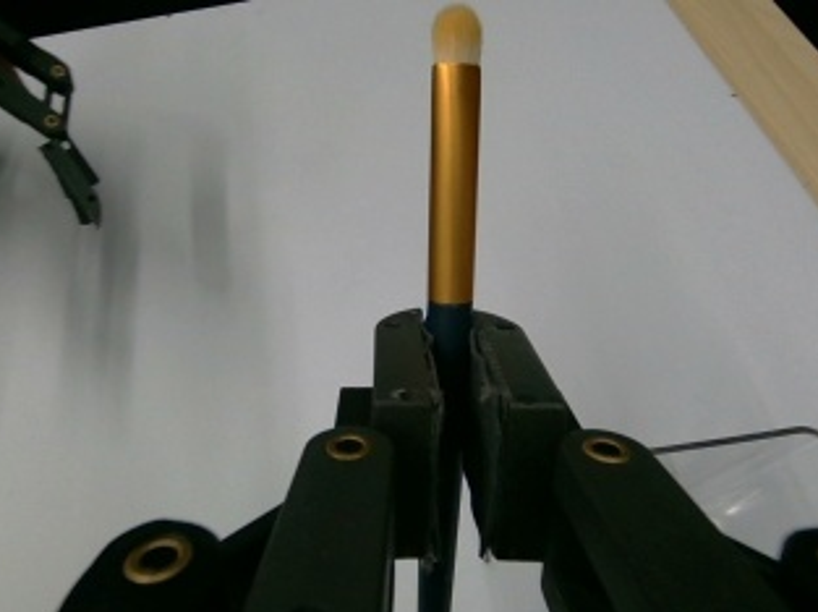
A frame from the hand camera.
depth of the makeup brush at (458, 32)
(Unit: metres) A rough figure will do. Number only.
0.09
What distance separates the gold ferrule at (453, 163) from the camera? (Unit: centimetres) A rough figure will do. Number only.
9
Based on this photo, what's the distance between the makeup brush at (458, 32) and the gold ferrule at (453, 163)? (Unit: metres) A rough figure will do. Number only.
0.02
